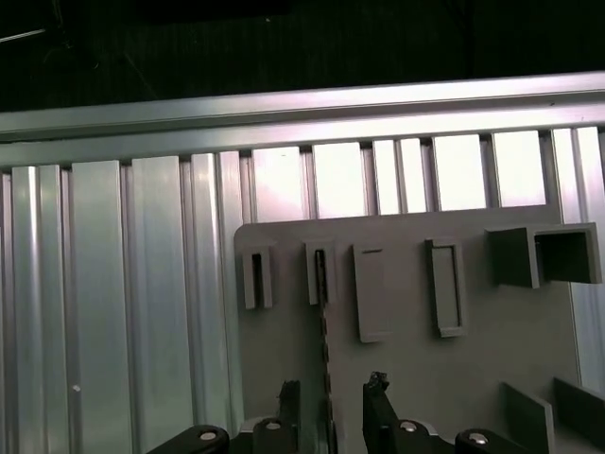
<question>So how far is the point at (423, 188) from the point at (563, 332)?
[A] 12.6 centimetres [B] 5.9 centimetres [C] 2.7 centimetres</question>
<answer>A</answer>
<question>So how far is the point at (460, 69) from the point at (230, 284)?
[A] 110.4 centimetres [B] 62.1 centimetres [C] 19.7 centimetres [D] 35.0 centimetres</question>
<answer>A</answer>
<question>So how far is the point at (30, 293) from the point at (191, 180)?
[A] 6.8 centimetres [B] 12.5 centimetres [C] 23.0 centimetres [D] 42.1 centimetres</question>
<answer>B</answer>
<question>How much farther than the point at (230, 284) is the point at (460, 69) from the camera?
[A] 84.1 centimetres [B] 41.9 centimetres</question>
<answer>A</answer>
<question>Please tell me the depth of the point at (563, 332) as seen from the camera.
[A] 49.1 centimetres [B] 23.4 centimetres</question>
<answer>B</answer>
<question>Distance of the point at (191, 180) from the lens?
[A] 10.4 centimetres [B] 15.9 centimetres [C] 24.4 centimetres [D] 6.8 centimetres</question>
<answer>C</answer>
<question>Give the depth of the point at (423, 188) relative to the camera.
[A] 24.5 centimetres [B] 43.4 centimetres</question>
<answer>A</answer>
